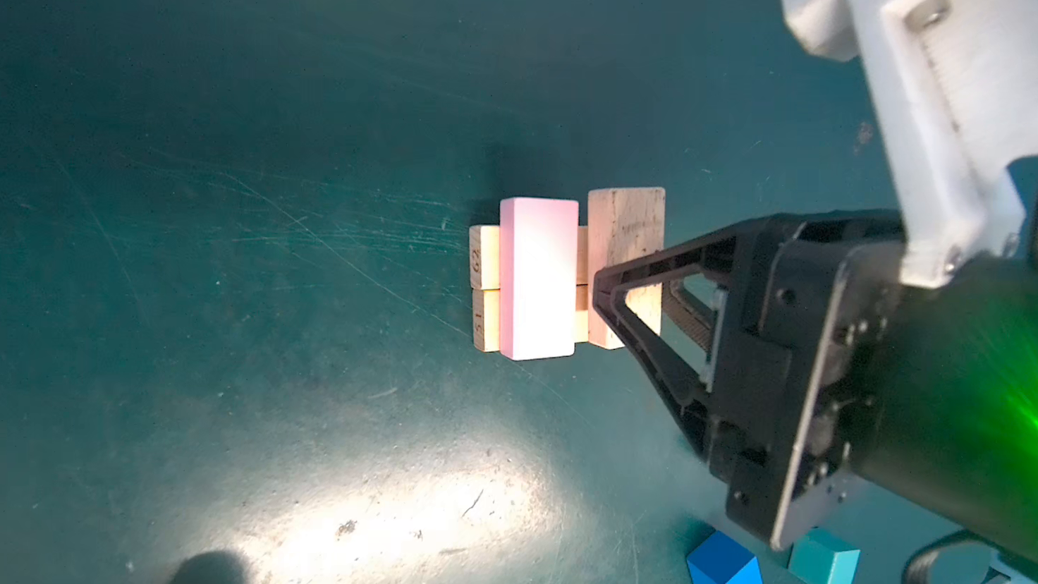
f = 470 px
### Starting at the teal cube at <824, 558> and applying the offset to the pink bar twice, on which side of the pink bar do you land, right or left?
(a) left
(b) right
(a)

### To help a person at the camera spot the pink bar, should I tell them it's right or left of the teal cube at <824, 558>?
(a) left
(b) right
(a)

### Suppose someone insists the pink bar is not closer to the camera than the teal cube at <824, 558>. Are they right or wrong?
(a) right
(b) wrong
(b)

